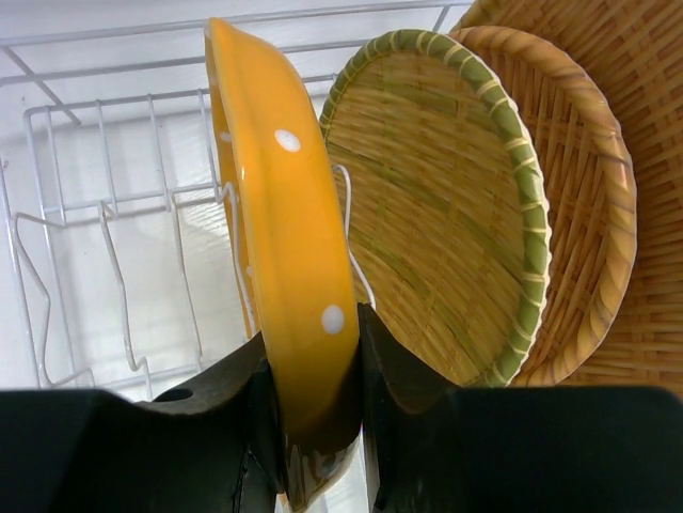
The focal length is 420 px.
Question: Report the depth value at the yellow-orange plate seen at x=283, y=214. Don't guess: give missing if it isn't shown.
Answer: 10.0 cm.

Question: Give me the direct distance from point x=141, y=369 to point x=471, y=425.
Answer: 28.9 cm.

Question: Which is nearer to the camera, would you say: point x=100, y=176 or point x=258, y=203?
Answer: Point x=258, y=203.

Question: Is point x=138, y=392 farther from the camera than the larger tan woven plate seen at x=592, y=214? (Y/N)
Don't guess: give missing if it isn't shown.
Answer: Y.

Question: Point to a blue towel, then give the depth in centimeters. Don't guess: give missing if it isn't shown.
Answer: missing

